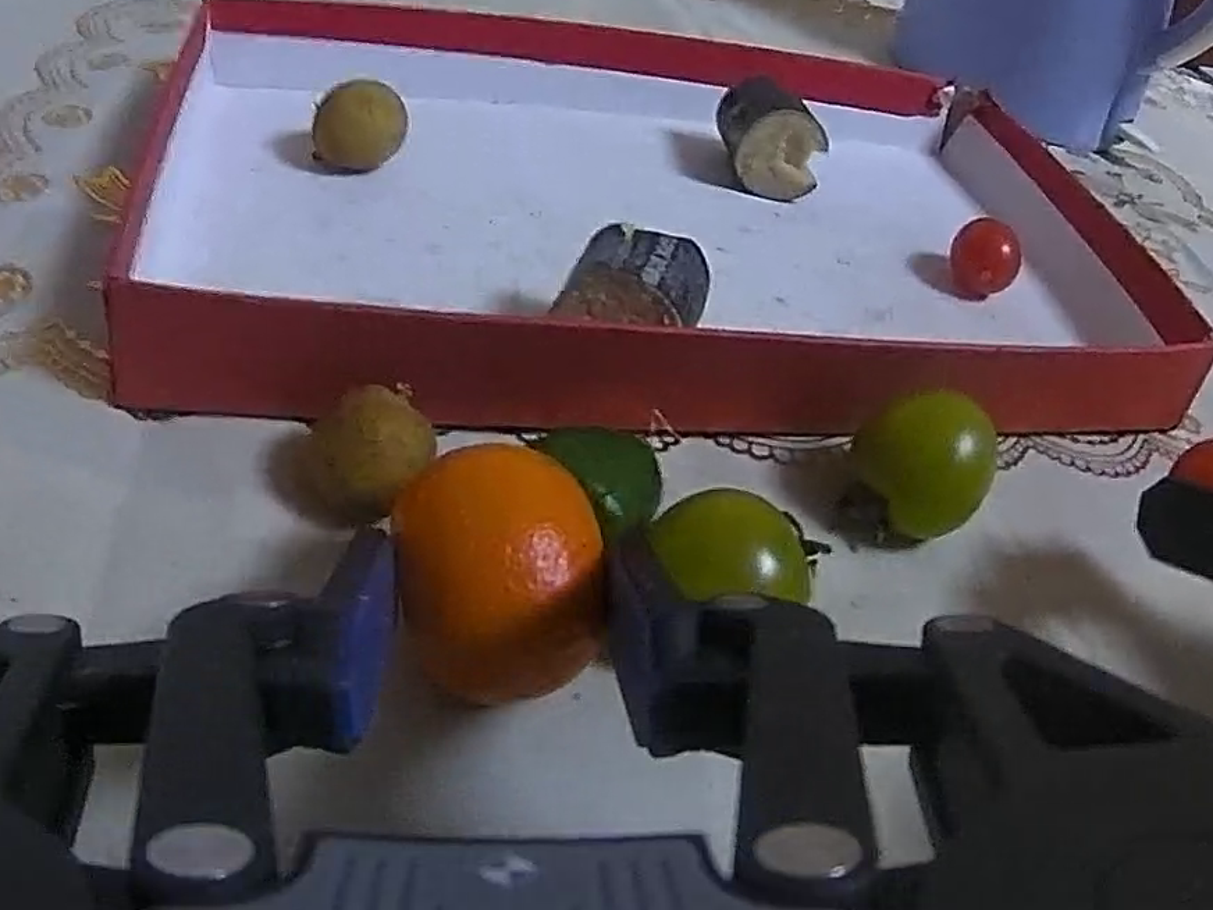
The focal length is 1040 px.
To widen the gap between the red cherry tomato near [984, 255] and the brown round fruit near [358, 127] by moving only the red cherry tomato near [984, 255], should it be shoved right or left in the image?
right

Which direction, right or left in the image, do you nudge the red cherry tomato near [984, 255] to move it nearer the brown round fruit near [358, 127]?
left

